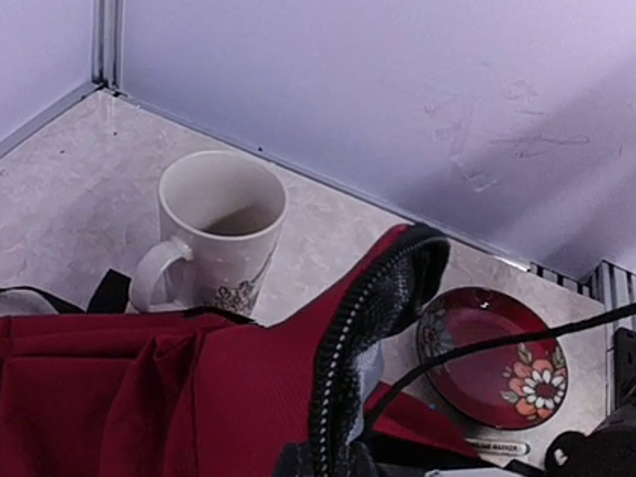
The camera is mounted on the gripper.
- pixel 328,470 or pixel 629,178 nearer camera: pixel 328,470
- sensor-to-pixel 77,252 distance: 47 centimeters
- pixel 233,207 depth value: 42 centimeters
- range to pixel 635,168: 54 centimeters
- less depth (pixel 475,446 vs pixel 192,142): pixel 475,446
